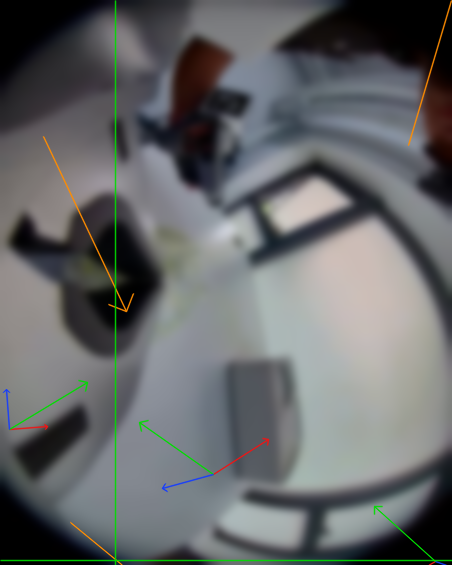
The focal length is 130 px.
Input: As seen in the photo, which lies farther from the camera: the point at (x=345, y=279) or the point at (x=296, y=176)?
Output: point at (x=296, y=176)
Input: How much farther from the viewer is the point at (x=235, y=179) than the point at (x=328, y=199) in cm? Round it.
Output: 35
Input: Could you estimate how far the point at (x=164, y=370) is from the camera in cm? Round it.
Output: 14
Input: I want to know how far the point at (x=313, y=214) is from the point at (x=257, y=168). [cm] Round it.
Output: 78
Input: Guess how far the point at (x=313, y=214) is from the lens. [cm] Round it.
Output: 100
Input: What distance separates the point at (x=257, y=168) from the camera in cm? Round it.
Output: 116
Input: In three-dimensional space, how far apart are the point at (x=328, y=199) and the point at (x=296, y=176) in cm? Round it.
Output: 51
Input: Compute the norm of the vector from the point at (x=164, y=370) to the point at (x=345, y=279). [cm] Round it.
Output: 93
